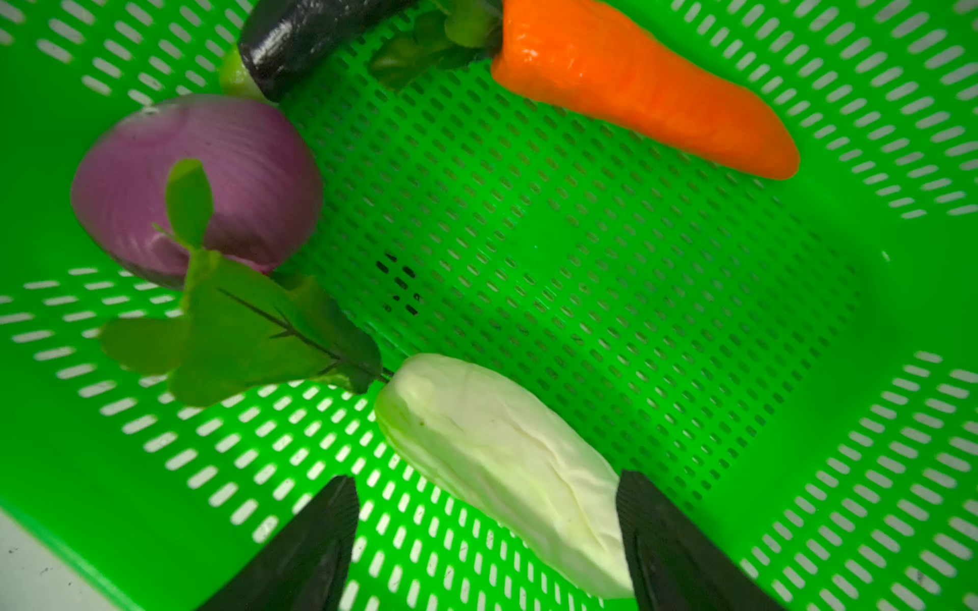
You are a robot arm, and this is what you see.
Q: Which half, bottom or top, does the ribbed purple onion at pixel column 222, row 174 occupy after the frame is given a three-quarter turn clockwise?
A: bottom
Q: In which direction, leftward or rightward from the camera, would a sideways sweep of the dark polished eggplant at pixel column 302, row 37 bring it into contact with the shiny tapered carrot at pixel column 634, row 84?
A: rightward
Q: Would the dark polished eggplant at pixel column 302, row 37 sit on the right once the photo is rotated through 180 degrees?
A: yes
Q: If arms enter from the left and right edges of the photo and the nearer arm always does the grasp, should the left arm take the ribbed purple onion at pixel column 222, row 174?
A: yes
